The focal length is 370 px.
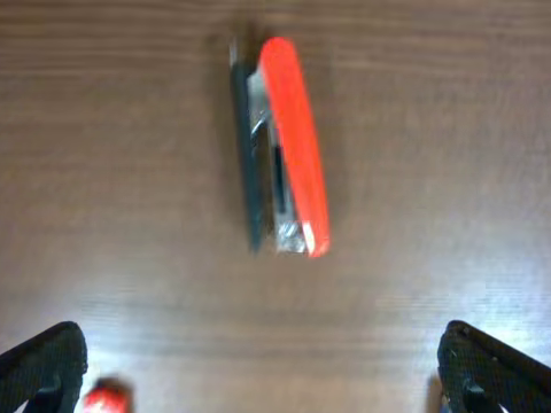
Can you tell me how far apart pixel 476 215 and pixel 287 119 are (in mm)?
115

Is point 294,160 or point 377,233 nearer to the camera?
point 294,160

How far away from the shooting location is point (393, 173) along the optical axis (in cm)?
19.4

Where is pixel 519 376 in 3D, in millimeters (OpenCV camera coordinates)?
(44, 31, 68)

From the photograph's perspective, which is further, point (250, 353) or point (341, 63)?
point (250, 353)

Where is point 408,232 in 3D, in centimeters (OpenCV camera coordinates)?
(7.1, 1.4, 20.1)

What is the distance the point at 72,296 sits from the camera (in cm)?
21.8

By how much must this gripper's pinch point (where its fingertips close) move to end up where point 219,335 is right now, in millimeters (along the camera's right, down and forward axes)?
(-30, 43, 126)

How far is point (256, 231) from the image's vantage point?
194 mm

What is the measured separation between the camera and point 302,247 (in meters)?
0.186

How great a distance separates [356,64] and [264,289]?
0.422 feet

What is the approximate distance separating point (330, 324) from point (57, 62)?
203mm

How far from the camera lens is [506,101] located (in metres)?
0.183

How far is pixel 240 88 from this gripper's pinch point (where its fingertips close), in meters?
0.115

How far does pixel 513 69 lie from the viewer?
0.180 metres

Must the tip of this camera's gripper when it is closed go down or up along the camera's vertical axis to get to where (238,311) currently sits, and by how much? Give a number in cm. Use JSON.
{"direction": "down", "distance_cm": 2.7}

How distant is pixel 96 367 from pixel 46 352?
7.07 inches

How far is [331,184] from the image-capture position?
7.72 inches

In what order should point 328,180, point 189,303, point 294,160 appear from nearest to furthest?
point 294,160 < point 328,180 < point 189,303

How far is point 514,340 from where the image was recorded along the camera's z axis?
214mm

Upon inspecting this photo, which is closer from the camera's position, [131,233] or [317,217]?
[317,217]

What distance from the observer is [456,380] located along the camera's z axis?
3.49 inches

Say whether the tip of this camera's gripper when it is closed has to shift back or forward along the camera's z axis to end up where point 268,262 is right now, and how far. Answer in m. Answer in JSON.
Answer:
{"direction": "forward", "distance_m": 0.113}

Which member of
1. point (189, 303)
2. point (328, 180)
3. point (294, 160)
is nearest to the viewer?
point (294, 160)

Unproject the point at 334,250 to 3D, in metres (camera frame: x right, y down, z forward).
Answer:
(0.032, 0.024, 0.205)

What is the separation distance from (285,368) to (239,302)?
0.169 feet

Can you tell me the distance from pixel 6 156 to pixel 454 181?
9.45 inches
